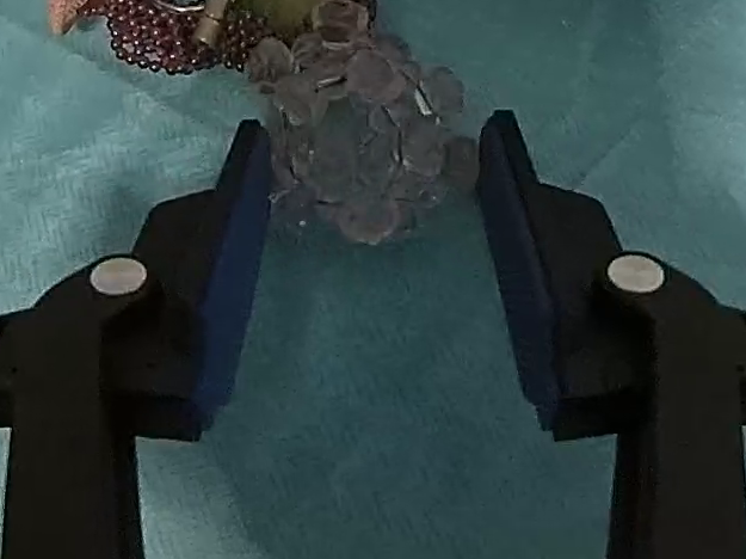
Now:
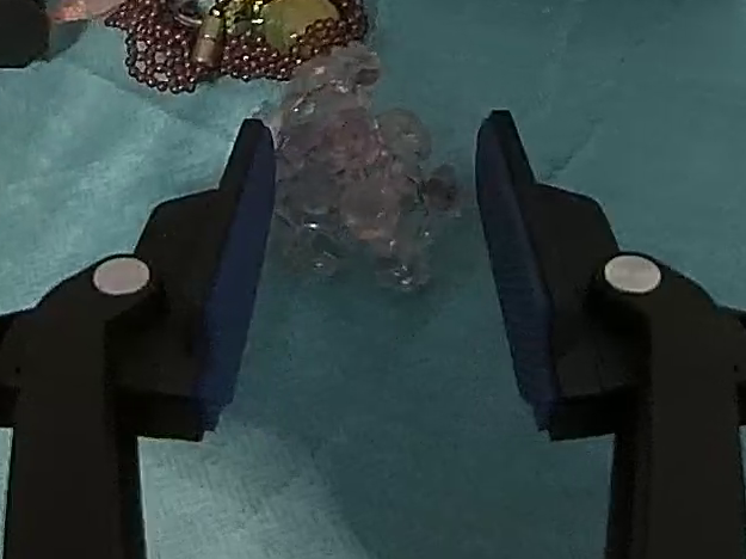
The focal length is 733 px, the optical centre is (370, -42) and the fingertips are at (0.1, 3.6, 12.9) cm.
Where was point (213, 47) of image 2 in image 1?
[214, 26]
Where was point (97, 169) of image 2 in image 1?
[76, 156]
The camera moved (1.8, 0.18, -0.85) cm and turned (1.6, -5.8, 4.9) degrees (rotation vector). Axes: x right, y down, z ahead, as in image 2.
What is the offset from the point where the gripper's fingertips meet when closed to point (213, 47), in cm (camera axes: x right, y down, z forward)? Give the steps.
Match in image 1: (214, 26)
Lens distortion: small
With the camera's turn undone = (214, 26) rotated by (-1.6, 5.8, -4.9) degrees = (297, 55)
Disparity in x = 297 - 213 = 84 px
Pixels from centre = 297 - 370 = -73 px
Depth = (focal length × move right - pixels from centre × move ahead) / disparity = (733 × 1.8 - (-73) × (-0.85)) / 84 = (1319.4 - 62.05) / 84 = 1257.35 / 84 = 15.0 cm
Right of the camera = (x - centre x) × depth / focal length = (213 - 370) × 15.0 / 733 = -3.2 cm
Down from the camera = (y - centre y) × depth / focal length = (47 - (-42)) × 15.0 / 733 = 1.8 cm
Offset = (right, down, depth) - fingertips = (-3.2, 1.8, 15.0) - (0.1, 3.6, 12.9) = (-3.3, -1.8, 2.1) cm
Is that point where the fingertips would close? no
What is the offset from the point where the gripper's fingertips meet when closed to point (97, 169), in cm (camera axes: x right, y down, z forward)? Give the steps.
Match in image 1: (76, 156)
Lens distortion: significant, but it mostly cancels in the depth
With the camera's turn undone = (76, 156) rotated by (-1.6, 5.8, -4.9) degrees = (175, 192)
Disparity in x = 175 - 97 = 78 px
Pixels from centre = 175 - 370 = -195 px
Depth = (focal length × move right - pixels from centre × move ahead) / disparity = (733 × 1.8 - (-195) × (-0.85)) / 78 = (1319.4 - 165.75) / 78 = 1153.65 / 78 = 14.8 cm
Right of the camera ≈ -5.9 cm
Down from the camera ≈ 4.6 cm
Offset = (right, down, depth) - fingertips = (-5.9, 4.6, 14.8) - (0.1, 3.6, 12.9) = (-6.0, 1.0, 1.9) cm
Is that point where the fingertips would close? no
